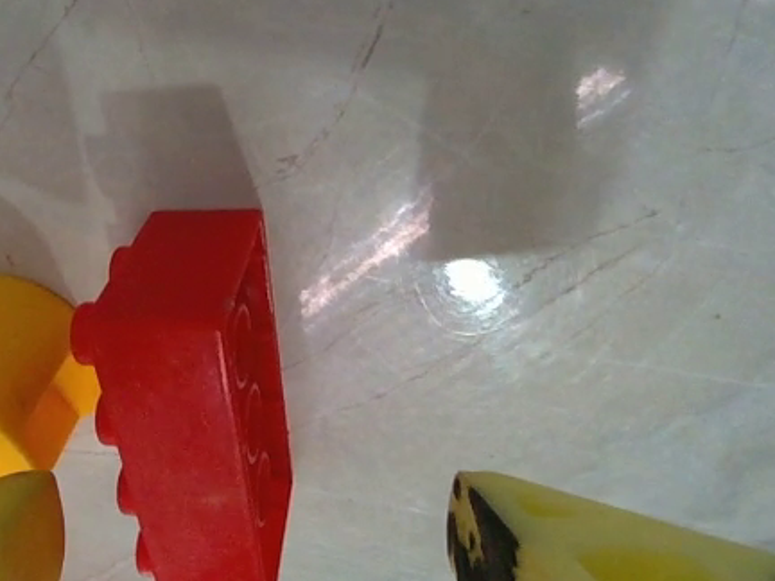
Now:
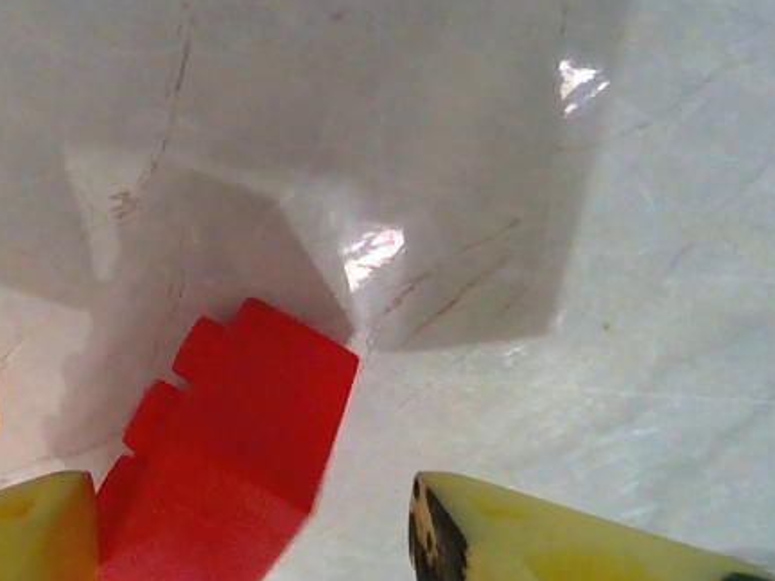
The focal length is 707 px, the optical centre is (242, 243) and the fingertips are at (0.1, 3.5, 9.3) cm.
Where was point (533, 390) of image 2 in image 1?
[638, 369]
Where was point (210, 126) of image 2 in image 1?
[387, 102]
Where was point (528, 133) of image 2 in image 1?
[679, 133]
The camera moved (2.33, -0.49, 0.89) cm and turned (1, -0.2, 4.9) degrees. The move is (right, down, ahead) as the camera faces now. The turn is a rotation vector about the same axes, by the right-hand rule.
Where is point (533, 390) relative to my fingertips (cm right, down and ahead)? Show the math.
In image 1: (638, 369)
Lens distortion: small
With the camera's turn undone = (638, 369) rotated by (-1, 0.2, -4.9) degrees = (652, 347)
Parallax in x = 652 - 533 = 119 px
Pixels from centre = 652 - 242 = 410 px
Depth = (focal length * move right - pixels from centre * move ahead) / parallax = (707 * 2.33 - 410 * 0.89) / 119 = (1647.31 - 364.9) / 119 = 1282.41 / 119 = 10.8 cm
Right of the camera = (x - centre x) * depth / focal length = (533 - 242) * 10.8 / 707 = 4.4 cm
Down from the camera = (y - centre y) * depth / focal length = (390 - 243) * 10.8 / 707 = 2.2 cm
From the fingertips = (right, down, depth) - fingertips = (4.4, 2.2, 10.8) - (0.1, 3.5, 9.3) = (4.3, -1.3, 1.5) cm
Is that point where the fingertips would close? no
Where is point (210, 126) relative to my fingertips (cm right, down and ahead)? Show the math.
In image 1: (387, 102)
Lens distortion: small
With the camera's turn undone = (387, 102) rotated by (-1, 0.2, -4.9) degrees = (377, 103)
Parallax in x = 377 - 210 = 167 px
Pixels from centre = 377 - 242 = 135 px
Depth = (focal length * move right - pixels from centre * move ahead) / parallax = (707 * 2.33 - 135 * 0.89) / 167 = (1647.31 - 120.15) / 167 = 1527.16 / 167 = 9.1 cm
Right of the camera = (x - centre x) * depth / focal length = (210 - 242) * 9.1 / 707 = -0.4 cm
Down from the camera = (y - centre y) * depth / focal length = (126 - 243) * 9.1 / 707 = -1.5 cm
From the fingertips = (right, down, depth) - fingertips = (-0.4, -1.5, 9.1) - (0.1, 3.5, 9.3) = (-0.5, -5.0, -0.2) cm
Is that point where the fingertips would close? no
